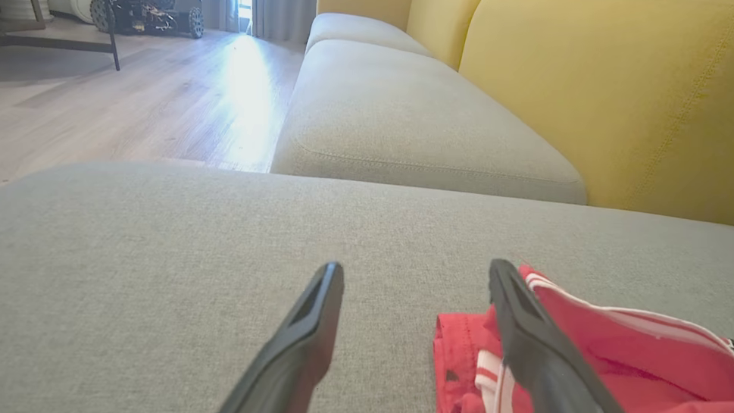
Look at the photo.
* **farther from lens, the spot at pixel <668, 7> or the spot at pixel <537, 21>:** spot at pixel <537, 21>
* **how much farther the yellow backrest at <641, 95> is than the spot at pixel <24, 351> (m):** 0.408
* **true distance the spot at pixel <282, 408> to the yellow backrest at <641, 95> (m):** 0.766
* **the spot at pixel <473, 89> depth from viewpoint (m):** 1.088
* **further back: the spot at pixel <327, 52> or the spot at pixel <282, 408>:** spot at pixel <327, 52>
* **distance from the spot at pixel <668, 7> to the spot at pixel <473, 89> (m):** 0.534
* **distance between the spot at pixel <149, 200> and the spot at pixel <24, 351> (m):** 0.162
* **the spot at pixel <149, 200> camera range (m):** 0.337
